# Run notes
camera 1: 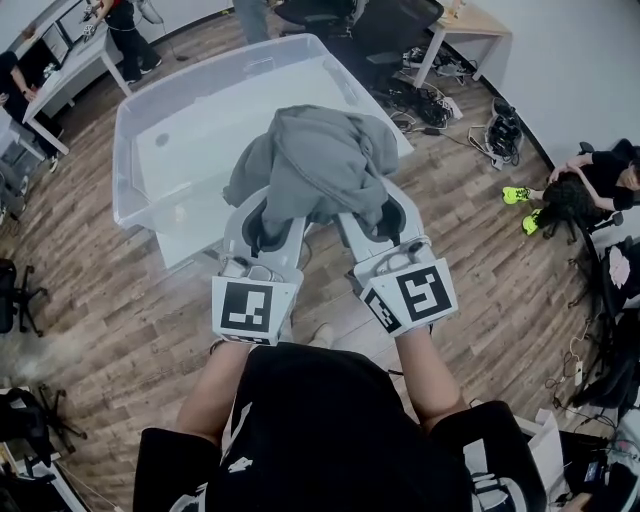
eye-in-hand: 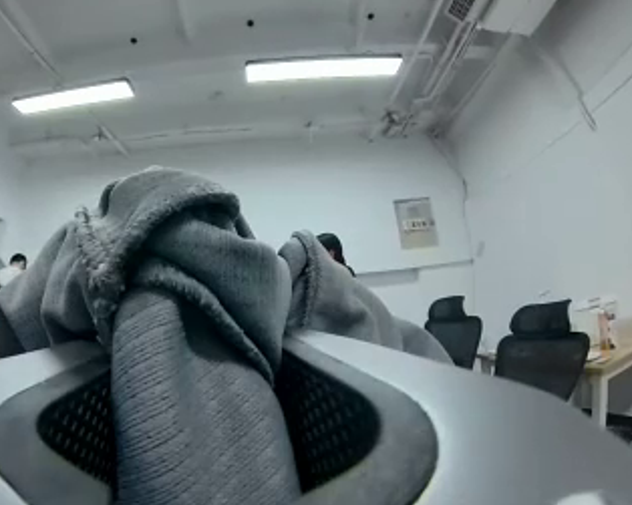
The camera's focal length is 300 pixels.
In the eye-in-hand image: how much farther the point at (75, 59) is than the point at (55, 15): 0.48 m
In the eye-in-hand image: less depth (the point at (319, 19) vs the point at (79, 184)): the point at (319, 19)
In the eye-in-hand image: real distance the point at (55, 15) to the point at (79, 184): 2.09 m
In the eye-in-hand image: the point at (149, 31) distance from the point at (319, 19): 1.49 m
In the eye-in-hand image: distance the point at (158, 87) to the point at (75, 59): 0.88 m
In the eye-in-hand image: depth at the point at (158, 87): 2.38 m
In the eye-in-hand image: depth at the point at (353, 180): 3.39 m
